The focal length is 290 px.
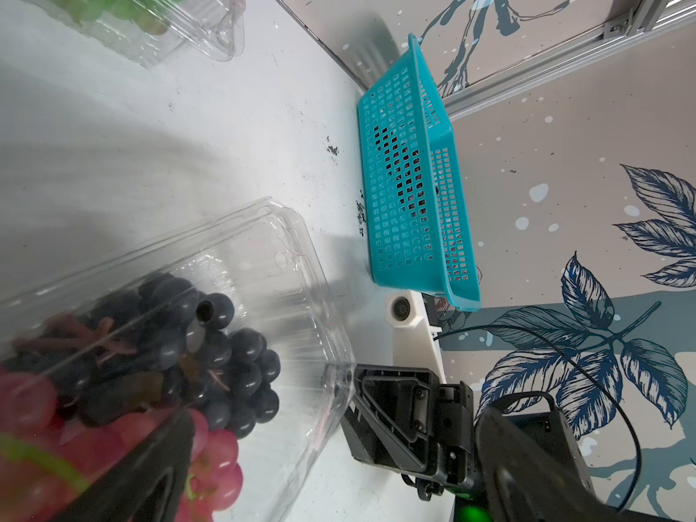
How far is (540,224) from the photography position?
0.587m

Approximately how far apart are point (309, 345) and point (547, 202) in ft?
1.803

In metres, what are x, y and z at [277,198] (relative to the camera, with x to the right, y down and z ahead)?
(-0.065, -0.054, 0.264)

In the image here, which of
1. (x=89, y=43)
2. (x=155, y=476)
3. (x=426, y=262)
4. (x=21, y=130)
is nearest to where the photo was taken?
(x=155, y=476)

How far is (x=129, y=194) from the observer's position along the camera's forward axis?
0.155 metres

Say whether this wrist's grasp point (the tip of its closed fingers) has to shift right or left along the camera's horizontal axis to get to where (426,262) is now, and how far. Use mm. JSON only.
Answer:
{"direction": "right", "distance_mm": 96}

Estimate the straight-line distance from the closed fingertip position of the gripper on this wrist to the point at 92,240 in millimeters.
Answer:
140

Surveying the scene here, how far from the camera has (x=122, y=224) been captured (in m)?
0.150

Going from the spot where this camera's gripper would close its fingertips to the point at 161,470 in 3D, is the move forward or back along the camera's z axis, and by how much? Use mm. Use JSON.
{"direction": "back", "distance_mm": 19}

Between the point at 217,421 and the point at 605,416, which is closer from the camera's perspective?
the point at 217,421

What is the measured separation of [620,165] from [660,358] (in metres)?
0.306

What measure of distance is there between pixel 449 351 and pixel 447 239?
266mm

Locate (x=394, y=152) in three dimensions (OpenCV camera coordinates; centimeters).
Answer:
(6.2, -13.7, 39.6)

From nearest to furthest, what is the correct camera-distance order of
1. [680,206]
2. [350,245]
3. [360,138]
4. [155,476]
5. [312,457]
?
[155,476] → [312,457] → [350,245] → [360,138] → [680,206]

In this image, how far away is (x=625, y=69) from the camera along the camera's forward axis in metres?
0.531

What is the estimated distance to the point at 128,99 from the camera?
0.531ft

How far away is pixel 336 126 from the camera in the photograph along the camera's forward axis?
0.391m

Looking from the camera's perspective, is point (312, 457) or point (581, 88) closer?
point (312, 457)

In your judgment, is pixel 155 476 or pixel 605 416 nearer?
pixel 155 476

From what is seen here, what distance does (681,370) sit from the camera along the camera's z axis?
49.3 centimetres

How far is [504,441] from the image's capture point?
8.5 centimetres

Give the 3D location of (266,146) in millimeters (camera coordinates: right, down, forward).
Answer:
(-75, -98, 262)

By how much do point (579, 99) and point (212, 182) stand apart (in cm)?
67.7

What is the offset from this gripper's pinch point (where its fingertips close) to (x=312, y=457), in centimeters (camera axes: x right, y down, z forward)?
(-2.6, 10.4, 15.0)

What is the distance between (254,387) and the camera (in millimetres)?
152

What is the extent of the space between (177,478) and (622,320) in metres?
0.680

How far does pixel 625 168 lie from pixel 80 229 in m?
0.731
